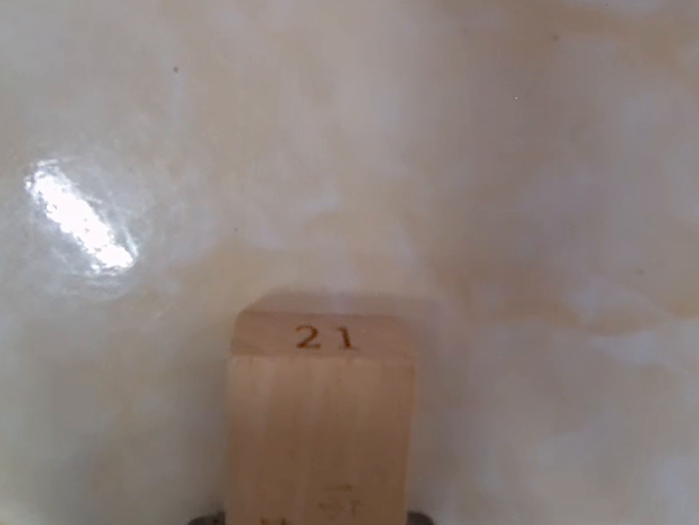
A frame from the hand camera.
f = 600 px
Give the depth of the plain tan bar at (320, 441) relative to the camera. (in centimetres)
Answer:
approximately 7.8 cm
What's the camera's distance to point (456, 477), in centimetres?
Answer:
approximately 9.7 cm
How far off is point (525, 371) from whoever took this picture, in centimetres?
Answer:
approximately 9.3 cm
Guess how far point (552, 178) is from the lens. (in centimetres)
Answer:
approximately 8.6 cm
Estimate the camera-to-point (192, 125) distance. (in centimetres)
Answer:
approximately 7.9 cm
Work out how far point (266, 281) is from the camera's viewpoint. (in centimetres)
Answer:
approximately 8.6 cm
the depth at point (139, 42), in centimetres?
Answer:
approximately 7.5 cm
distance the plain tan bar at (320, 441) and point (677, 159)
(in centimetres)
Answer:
approximately 6.1 cm
